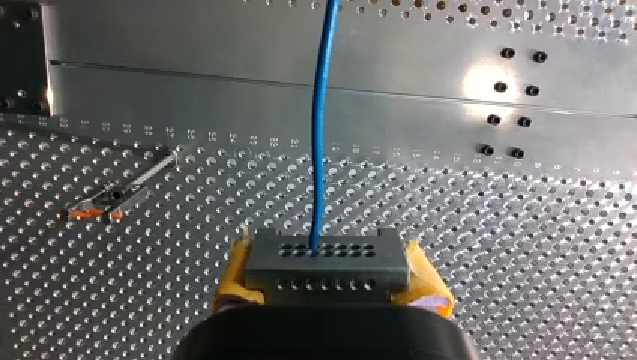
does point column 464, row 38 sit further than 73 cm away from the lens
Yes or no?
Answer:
No
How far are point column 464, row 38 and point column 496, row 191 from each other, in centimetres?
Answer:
Straight line: 15.2 cm.
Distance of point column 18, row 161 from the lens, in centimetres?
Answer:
It's roughly 44.1 cm from the lens.
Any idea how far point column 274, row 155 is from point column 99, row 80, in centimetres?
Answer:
Close to 17.3 cm.
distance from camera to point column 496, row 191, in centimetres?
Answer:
Estimated at 45.5 cm.
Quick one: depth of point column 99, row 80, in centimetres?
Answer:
41.9 cm.
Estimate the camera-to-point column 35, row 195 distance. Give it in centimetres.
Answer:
Somewhere near 45.1 cm.
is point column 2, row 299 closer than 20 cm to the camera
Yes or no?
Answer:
No
